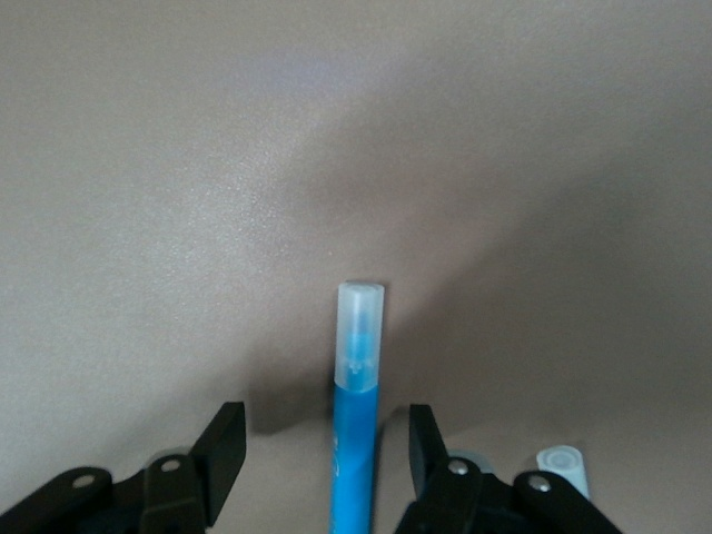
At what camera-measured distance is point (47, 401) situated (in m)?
0.17

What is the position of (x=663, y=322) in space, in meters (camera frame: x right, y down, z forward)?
(0.108, 0.019, 0.151)

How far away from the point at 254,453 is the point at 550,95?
0.549 feet

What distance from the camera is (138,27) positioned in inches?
5.58

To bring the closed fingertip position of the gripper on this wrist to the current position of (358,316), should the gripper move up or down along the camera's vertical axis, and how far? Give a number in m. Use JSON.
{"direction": "up", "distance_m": 0.043}

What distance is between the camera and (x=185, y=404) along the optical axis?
0.541 feet

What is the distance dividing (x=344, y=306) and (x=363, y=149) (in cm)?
5.4

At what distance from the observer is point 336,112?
144 mm

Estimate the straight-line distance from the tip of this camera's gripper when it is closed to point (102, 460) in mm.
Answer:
93

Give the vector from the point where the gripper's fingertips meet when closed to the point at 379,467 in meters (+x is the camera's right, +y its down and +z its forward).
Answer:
(0.019, 0.017, 0.002)

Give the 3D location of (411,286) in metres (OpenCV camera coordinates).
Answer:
(0.018, 0.006, 0.153)

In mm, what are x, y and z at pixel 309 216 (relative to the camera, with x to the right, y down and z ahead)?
(-17, -18, 150)

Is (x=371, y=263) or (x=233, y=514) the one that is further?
(x=233, y=514)

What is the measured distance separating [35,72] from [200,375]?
12.0cm

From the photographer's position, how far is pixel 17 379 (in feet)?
0.55

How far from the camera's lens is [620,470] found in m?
0.16

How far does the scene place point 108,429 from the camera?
168 mm

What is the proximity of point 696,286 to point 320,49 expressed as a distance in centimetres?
15.2

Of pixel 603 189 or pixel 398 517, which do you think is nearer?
pixel 603 189

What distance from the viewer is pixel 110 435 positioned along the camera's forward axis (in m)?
0.17

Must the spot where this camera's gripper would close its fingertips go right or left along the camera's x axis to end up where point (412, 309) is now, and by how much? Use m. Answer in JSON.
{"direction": "right", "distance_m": 0.030}

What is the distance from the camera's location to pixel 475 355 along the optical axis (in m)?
0.16

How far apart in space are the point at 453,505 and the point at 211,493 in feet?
0.22

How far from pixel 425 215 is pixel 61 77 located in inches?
5.24
